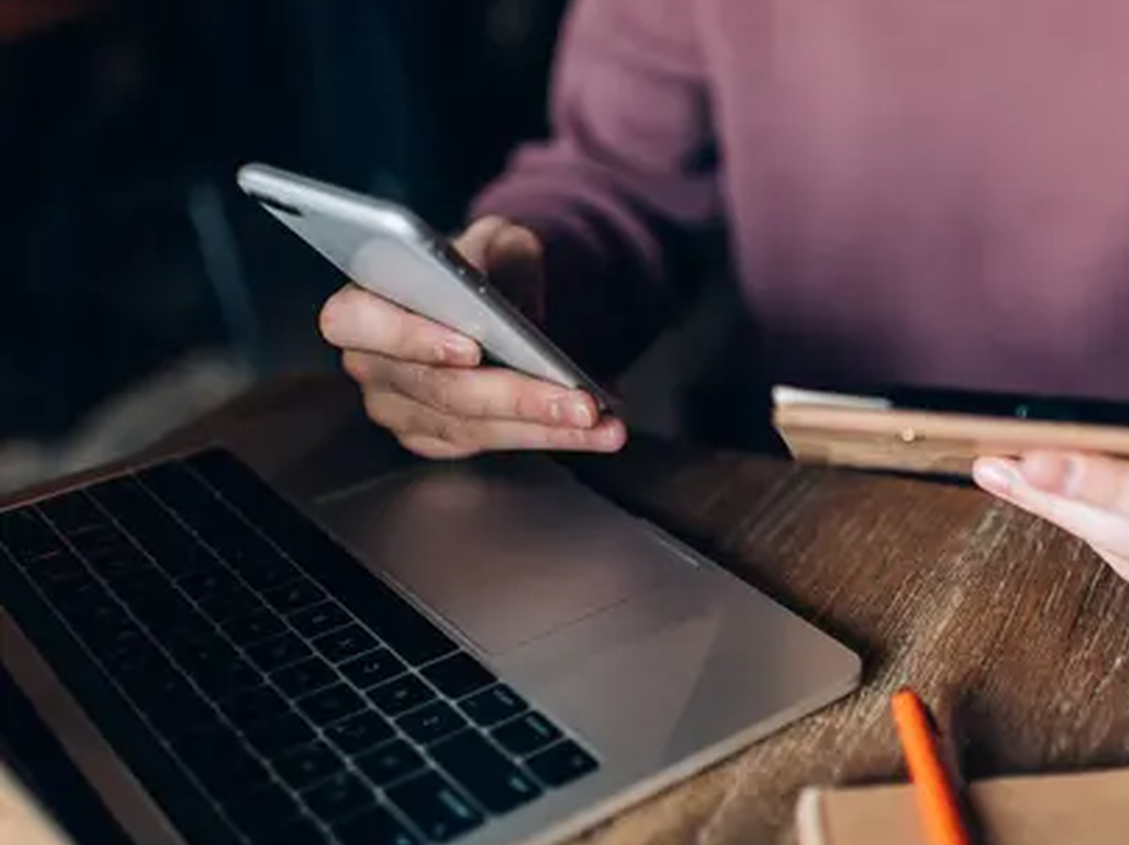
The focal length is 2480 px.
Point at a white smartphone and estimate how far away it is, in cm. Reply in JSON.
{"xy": [411, 271], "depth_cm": 71.4}
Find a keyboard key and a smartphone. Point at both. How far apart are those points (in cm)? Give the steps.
Keyboard key: pixel (486, 773), depth ~ 63.3 cm
Smartphone: pixel (1002, 430), depth ~ 62.8 cm
Offset across the image ~ 15.8 cm
Depth offset = 63.3 - 62.8 = 0.5 cm
Straight-line distance = sqrt(offset across the image**2 + depth offset**2) = sqrt(15.8**2 + 0.5**2) = 15.8 cm
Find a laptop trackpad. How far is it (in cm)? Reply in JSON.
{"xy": [500, 545], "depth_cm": 74.8}
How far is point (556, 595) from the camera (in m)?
0.717
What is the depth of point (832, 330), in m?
0.993
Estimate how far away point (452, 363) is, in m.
0.761
